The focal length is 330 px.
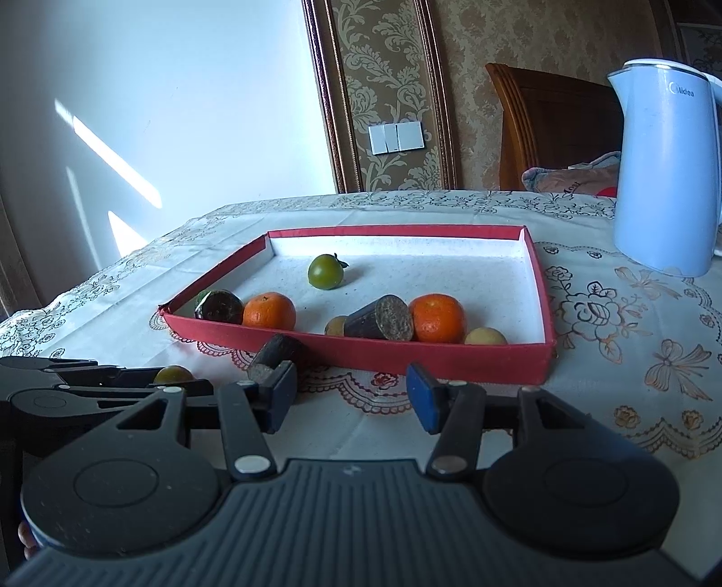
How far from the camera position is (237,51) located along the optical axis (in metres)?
0.80

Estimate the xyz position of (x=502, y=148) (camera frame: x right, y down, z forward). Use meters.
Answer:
(0.568, -0.512, 1.096)

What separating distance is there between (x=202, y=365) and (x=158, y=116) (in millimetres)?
952

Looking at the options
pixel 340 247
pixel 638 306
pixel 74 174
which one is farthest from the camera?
pixel 74 174

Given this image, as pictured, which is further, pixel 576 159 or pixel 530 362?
pixel 576 159

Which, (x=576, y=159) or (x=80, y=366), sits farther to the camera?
(x=576, y=159)

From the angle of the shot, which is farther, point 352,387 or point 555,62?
point 555,62

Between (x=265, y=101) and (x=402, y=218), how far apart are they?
67.6 cm

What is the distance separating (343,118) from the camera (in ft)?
2.97

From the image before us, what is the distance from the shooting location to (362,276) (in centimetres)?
34.6

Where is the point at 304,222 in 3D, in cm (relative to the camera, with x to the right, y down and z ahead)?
(-7.8, -10.8, 57.1)

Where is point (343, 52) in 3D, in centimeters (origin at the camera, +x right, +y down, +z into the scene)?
(-2.1, -69.1, 82.5)

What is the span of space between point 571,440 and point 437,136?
1.11 metres

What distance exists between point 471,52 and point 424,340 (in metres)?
1.23

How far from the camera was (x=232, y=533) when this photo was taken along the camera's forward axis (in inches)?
1.49

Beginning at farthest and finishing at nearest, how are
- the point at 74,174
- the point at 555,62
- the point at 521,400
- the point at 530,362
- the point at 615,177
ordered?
1. the point at 555,62
2. the point at 615,177
3. the point at 74,174
4. the point at 530,362
5. the point at 521,400

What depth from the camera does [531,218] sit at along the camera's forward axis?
1.402 ft

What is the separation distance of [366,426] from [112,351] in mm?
290

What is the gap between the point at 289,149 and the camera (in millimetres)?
950

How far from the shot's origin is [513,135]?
1016mm

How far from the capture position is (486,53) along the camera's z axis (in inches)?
38.18

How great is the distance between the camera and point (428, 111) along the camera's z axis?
96.4cm

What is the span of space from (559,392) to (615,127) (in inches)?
68.92
